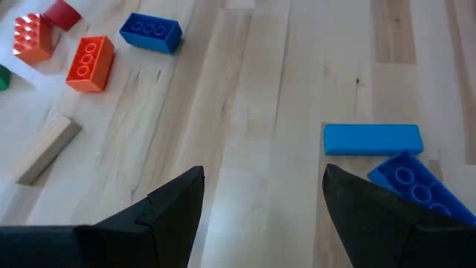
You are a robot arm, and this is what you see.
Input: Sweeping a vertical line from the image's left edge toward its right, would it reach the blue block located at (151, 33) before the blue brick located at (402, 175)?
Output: yes
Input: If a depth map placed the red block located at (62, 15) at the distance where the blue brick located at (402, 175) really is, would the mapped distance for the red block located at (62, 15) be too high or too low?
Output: too low
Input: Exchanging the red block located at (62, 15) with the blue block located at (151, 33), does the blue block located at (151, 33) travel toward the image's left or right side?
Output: left
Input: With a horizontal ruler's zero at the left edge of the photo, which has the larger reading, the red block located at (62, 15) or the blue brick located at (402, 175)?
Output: the blue brick
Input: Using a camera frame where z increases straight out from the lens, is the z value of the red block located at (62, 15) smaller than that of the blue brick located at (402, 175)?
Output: no
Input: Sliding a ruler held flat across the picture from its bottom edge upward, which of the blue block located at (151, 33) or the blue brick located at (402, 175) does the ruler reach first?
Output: the blue brick
